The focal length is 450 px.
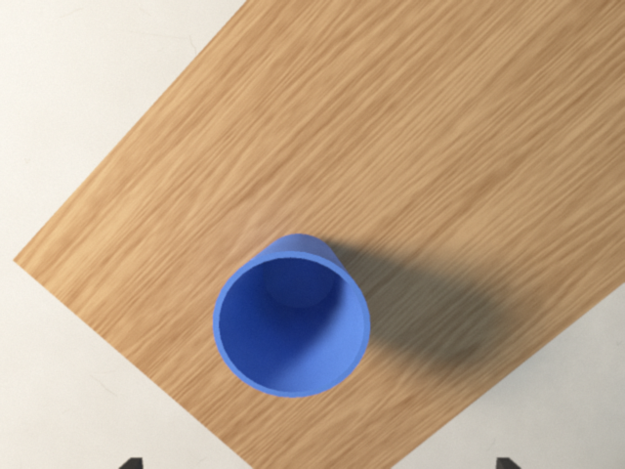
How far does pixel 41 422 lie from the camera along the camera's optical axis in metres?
0.335

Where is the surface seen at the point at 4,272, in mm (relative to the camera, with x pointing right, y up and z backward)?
(-210, -26, -309)

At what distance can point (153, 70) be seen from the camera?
0.913 ft

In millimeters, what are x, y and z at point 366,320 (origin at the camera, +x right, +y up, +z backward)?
(26, -42, -220)

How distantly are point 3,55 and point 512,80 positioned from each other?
31.0 cm

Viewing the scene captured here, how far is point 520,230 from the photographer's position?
0.297m

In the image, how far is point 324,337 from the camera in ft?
0.870

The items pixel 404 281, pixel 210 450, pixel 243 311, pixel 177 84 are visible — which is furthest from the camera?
pixel 210 450

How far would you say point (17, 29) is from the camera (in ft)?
0.899

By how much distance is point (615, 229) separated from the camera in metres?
0.296

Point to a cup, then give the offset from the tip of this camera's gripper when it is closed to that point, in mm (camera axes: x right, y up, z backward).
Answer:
(292, 319), offset (-15, 8, -168)

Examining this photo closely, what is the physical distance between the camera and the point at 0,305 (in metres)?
0.315

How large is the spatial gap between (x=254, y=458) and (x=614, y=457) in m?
0.266

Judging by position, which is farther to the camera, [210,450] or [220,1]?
[210,450]

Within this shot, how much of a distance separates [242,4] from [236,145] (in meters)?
0.082

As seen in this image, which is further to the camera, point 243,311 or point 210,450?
point 210,450

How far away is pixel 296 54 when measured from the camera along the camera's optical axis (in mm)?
275

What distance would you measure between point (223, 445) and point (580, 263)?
0.282 m
